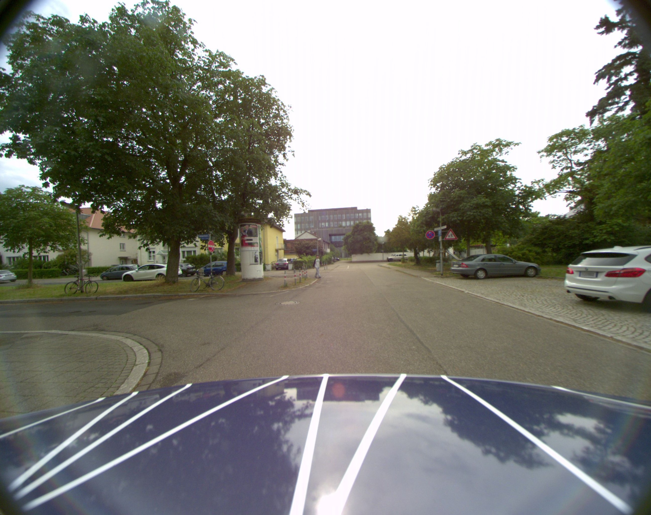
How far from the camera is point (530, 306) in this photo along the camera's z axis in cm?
709

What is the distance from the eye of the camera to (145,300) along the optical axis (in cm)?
1072

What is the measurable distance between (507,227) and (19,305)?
88.6 feet

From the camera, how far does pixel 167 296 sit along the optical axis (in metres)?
10.9

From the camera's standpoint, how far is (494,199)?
14.0 m

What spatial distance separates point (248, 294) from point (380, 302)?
21.6ft

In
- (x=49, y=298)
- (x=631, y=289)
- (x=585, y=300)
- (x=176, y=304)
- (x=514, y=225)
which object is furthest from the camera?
(x=514, y=225)

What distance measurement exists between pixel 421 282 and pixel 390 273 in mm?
7286

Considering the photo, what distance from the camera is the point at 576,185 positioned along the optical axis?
17.3 m

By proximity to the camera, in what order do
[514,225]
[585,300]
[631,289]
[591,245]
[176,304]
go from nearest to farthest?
[631,289] → [585,300] → [176,304] → [514,225] → [591,245]

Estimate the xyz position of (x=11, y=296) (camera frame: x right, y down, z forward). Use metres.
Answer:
(-17.40, 2.00, 12.63)

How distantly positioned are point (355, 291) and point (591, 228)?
19.7m

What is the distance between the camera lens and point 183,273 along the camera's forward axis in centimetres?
2556

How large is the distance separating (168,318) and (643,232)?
96.6ft

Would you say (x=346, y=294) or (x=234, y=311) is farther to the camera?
(x=346, y=294)

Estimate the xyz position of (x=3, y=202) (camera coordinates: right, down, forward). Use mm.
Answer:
(-19843, -3520, 14017)

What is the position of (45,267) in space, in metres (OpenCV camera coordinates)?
(-38.81, 1.10, 31.49)

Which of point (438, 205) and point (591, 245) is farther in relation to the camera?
point (591, 245)

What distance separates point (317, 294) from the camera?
33.4 ft

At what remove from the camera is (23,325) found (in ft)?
22.0

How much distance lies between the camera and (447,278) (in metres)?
15.1

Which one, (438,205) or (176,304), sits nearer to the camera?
(176,304)

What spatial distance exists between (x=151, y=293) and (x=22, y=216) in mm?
11126
